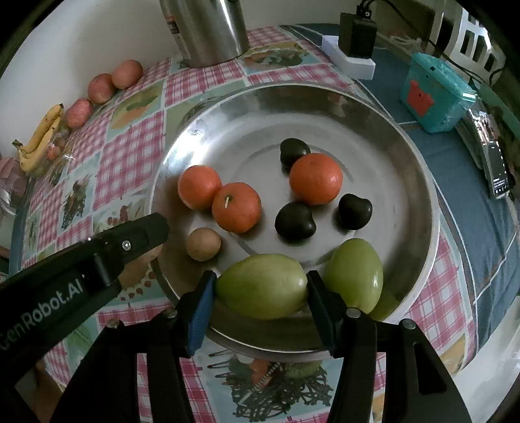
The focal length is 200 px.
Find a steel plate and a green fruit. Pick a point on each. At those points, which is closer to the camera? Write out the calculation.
Steel plate: at (237, 135), depth ≈ 17.9 cm
Green fruit: at (264, 287), depth ≈ 9.3 cm
Comparison: 9.3 < 17.9
Answer: green fruit
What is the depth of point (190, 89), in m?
0.225
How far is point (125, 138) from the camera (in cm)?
21.8
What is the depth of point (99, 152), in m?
0.223
